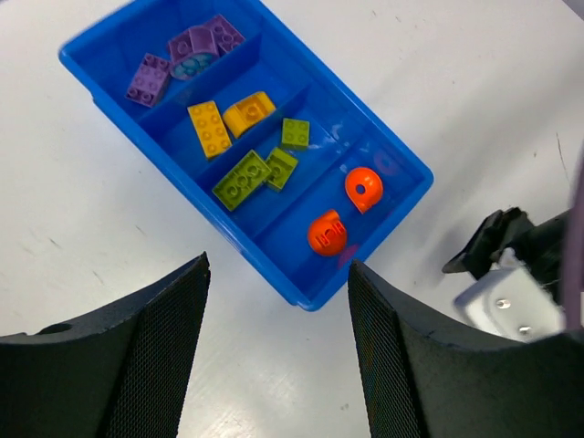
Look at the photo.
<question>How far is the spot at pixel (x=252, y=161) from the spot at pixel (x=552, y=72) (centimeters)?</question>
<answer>Approximately 50.4 cm.</answer>
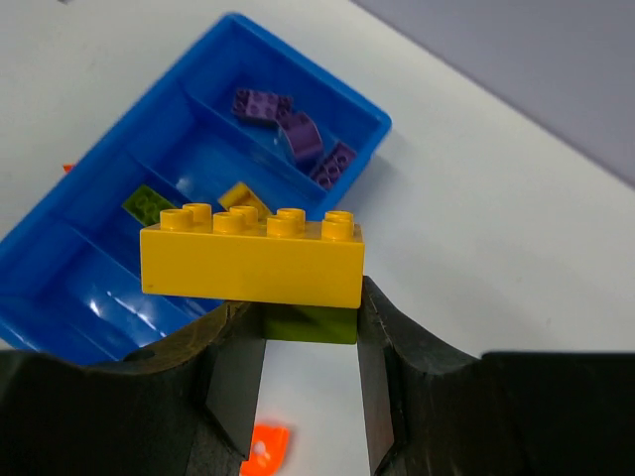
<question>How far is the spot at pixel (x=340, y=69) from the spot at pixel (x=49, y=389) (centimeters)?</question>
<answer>Approximately 48.8 cm.</answer>
